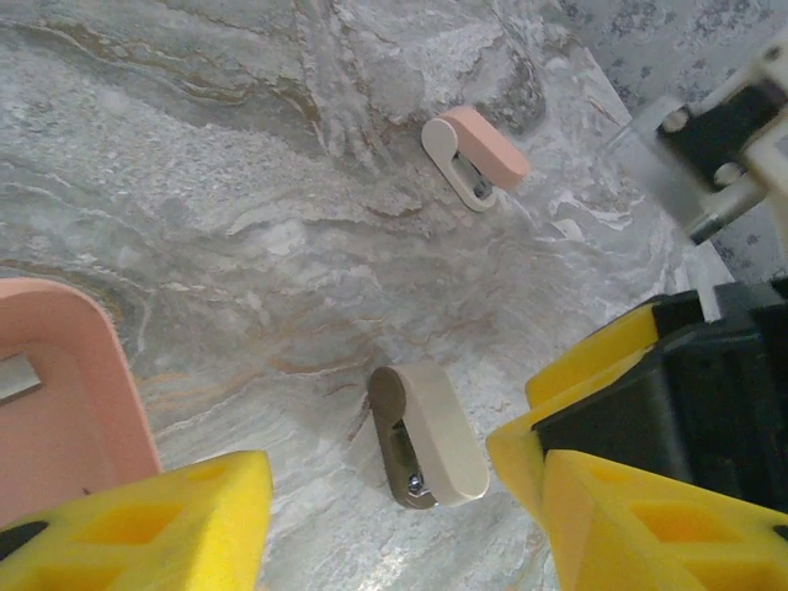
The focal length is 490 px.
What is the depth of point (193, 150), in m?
0.22
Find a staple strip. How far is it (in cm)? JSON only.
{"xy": [15, 374], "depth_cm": 15.3}
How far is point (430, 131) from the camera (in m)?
0.30
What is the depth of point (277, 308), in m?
0.22
